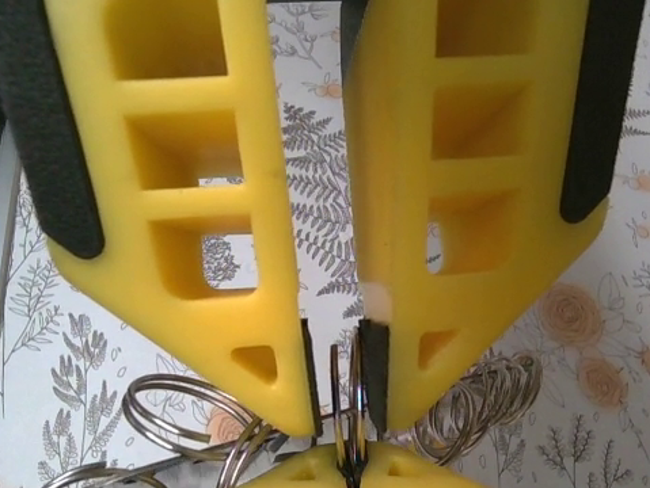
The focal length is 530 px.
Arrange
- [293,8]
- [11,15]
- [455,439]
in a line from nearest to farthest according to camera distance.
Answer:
[11,15] → [455,439] → [293,8]

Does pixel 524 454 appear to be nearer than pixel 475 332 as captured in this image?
No

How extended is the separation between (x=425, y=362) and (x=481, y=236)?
1.9 centimetres

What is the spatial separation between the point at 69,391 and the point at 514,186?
0.256 m

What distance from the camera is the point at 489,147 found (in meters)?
0.068

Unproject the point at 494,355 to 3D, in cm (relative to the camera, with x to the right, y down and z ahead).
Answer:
(9.4, 6.2, 28.6)

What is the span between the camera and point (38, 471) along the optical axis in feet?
0.780

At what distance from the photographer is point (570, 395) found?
27.9 centimetres

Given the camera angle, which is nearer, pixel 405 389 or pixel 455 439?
pixel 405 389

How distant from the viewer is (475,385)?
267mm

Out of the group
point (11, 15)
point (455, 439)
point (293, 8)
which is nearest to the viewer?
point (11, 15)

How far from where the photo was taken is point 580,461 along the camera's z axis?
262 millimetres

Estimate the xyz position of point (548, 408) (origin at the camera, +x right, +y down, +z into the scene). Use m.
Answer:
(0.120, 0.088, 0.274)

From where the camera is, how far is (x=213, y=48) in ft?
0.213

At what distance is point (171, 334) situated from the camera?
0.062 m

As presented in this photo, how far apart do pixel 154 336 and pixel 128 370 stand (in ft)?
0.729

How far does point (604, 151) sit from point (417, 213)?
0.075 ft

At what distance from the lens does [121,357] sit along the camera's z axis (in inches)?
10.52

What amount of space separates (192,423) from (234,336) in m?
0.213

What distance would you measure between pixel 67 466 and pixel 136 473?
0.034 metres

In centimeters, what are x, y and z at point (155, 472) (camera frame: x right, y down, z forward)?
(-7.8, 10.5, 24.0)

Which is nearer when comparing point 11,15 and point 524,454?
point 11,15

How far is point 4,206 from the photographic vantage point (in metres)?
0.304
